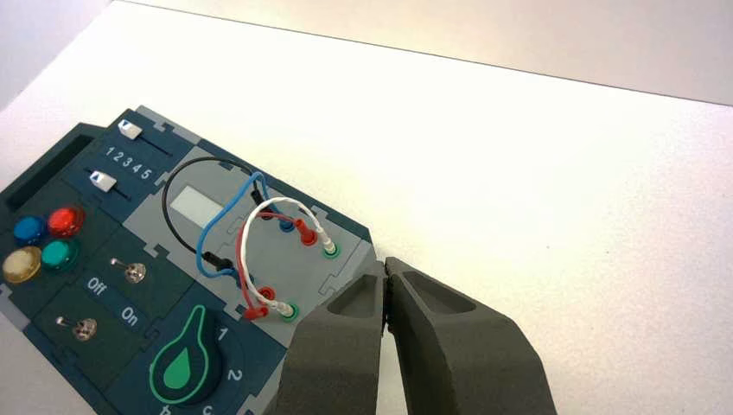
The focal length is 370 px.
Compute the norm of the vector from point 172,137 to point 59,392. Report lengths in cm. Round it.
26cm

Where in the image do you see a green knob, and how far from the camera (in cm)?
184,361, 25cm

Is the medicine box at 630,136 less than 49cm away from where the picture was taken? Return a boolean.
medicine box not found

